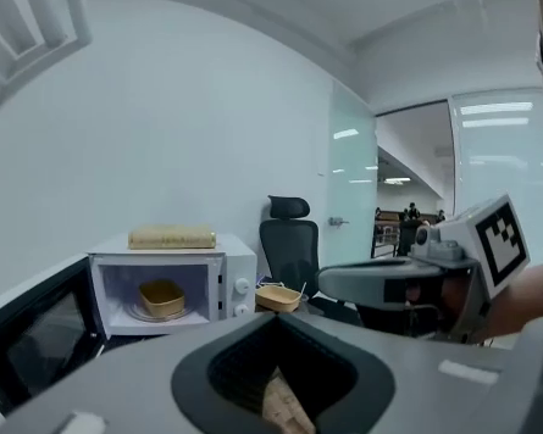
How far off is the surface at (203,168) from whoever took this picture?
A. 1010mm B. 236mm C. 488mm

A

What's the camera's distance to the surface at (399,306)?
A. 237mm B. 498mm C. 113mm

C

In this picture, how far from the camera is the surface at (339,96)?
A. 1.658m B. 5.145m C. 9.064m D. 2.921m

A

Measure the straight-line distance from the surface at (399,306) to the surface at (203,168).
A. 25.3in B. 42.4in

B

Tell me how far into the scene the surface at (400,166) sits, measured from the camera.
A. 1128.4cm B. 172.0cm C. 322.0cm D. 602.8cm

C

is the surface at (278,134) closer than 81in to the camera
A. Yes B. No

A

